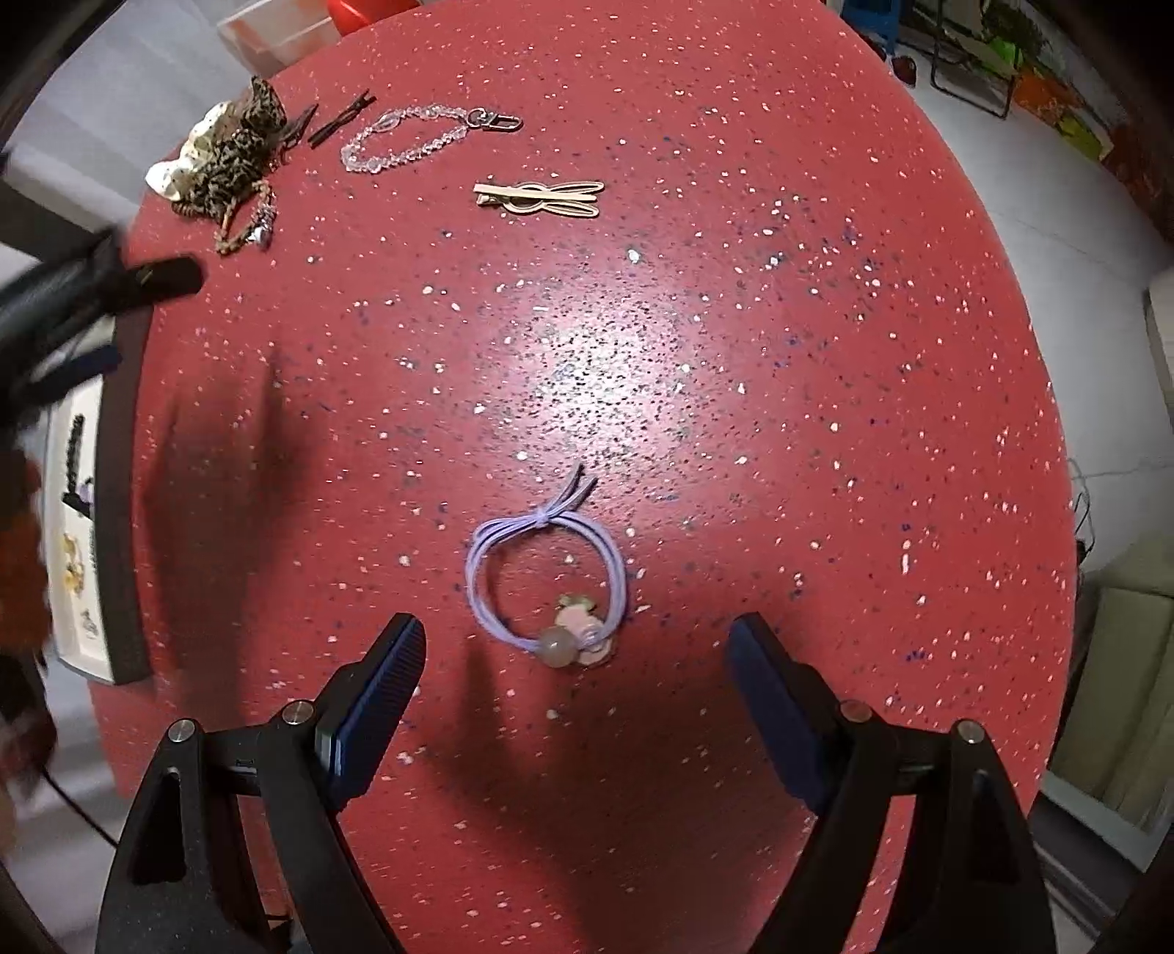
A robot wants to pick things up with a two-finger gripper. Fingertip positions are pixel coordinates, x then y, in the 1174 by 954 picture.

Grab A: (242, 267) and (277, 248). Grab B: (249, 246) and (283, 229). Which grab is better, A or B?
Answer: B

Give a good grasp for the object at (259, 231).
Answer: [[250, 244], [283, 227]]

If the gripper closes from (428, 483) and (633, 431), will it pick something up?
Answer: No

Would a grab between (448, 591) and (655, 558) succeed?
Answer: Yes

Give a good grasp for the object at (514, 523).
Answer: [[443, 597], [664, 565]]

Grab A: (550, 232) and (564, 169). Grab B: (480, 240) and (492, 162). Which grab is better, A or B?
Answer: B

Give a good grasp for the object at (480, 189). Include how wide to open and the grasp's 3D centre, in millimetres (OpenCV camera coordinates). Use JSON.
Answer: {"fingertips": [[480, 230], [505, 168]], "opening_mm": 39, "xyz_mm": [-37, -136, 167]}

